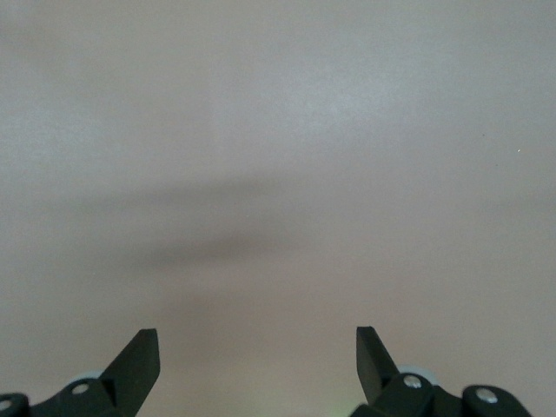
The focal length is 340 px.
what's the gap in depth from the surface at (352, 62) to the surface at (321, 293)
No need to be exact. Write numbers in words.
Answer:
eight centimetres
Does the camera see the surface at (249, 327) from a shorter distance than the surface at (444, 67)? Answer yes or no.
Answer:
no
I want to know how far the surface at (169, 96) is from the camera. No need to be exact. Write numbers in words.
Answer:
fifty-five centimetres
